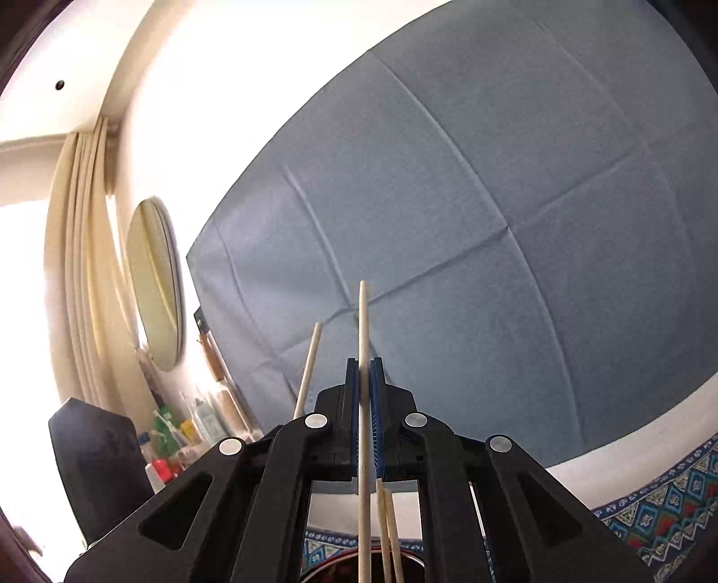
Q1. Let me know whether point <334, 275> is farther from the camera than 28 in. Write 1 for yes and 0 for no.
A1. 0

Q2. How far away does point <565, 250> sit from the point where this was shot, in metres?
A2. roughly 0.212 m

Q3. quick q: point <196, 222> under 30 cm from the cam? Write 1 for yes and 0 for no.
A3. 0

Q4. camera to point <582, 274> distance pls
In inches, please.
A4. roughly 8.1 in

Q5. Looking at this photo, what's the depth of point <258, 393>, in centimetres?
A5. roughly 50.8 cm

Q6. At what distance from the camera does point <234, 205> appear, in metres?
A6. roughly 0.440 m

